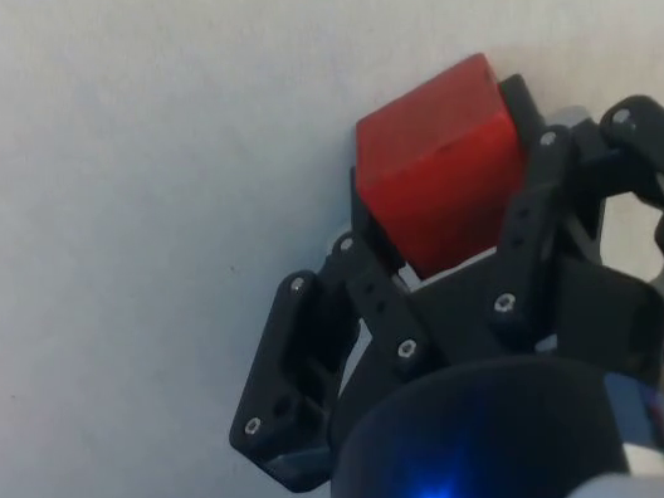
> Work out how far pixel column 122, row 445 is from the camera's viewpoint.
~13.5 inches
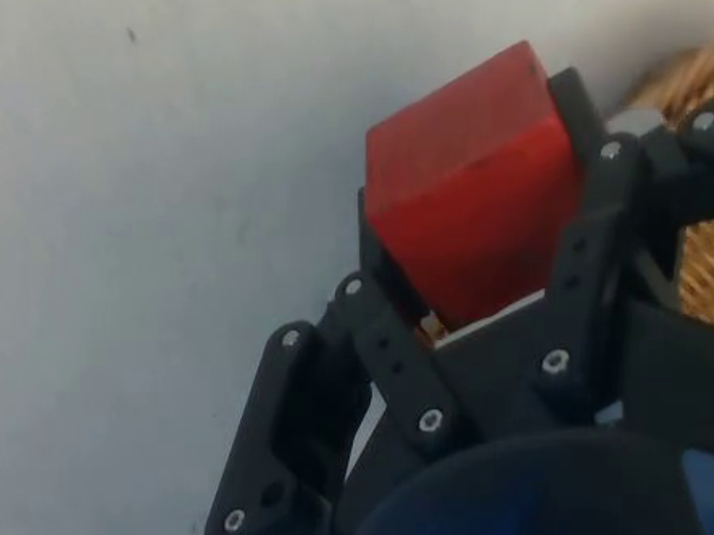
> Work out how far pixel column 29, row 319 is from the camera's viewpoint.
~16.1 inches
